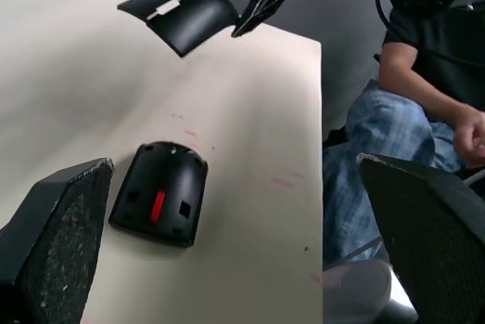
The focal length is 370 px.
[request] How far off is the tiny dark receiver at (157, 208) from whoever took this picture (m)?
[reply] 0.245 metres
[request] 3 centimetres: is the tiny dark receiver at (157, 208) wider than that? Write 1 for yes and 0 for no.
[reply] 1
